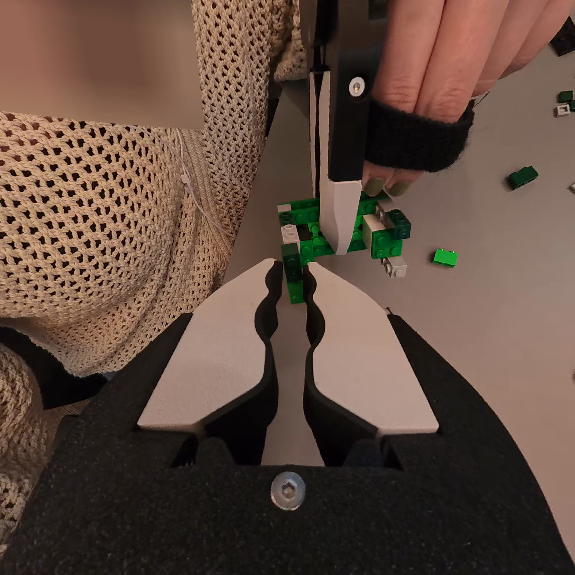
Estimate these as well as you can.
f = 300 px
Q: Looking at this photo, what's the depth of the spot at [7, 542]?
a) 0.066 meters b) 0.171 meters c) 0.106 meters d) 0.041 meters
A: b)
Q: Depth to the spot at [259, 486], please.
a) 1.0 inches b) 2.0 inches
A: b)
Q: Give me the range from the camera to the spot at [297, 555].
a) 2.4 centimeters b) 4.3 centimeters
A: b)
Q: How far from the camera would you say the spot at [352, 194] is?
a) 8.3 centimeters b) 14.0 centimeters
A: b)
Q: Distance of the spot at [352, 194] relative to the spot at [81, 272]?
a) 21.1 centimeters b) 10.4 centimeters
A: a)
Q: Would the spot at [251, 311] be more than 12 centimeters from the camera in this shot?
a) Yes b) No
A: b)
